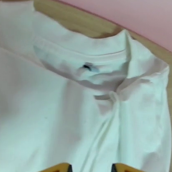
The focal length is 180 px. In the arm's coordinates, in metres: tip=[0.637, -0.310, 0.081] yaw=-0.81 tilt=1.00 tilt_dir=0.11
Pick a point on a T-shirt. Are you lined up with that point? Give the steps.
T-shirt: pixel (46, 100)
Going straight down, the gripper lands at: (42, 155)
Error right in the picture ≈ 0.002 m
Error up in the picture ≈ 0.047 m
Picture right, in the arm's axes = (cos(yaw), sin(yaw)) = (cos(-0.81), sin(-0.81)) = (0.689, -0.724)
Picture up, in the arm's axes = (-sin(yaw), cos(yaw)) = (0.724, 0.689)
Move = error right * picture right + error up * picture up = 0.002 * (0.689, -0.724) + 0.047 * (0.724, 0.689) = (0.035, 0.031) m
Goal = tip + move = (0.637, -0.310) + (0.035, 0.031) = (0.672, -0.279) m
Length of the move = sqrt(0.035^2 + 0.031^2) = 0.047 m
Lined up (within 0.02 m)? 0.047 >= 0.02, so no
